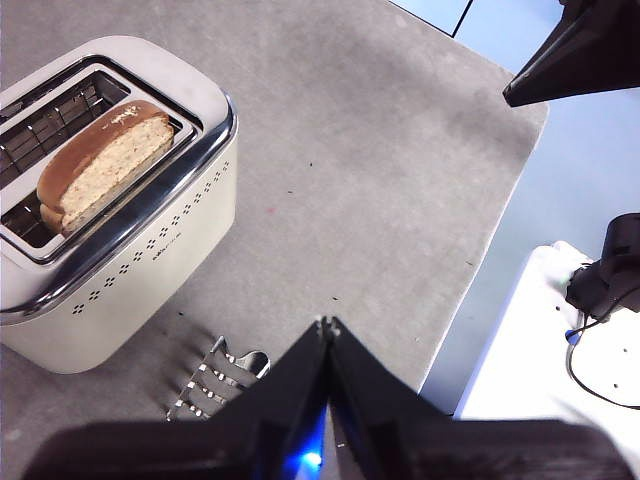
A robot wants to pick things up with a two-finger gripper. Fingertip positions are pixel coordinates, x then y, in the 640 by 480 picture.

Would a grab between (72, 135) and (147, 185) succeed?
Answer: Yes

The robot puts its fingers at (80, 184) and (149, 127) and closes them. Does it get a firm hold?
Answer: No

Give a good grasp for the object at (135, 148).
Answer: [[78, 129], [142, 191]]

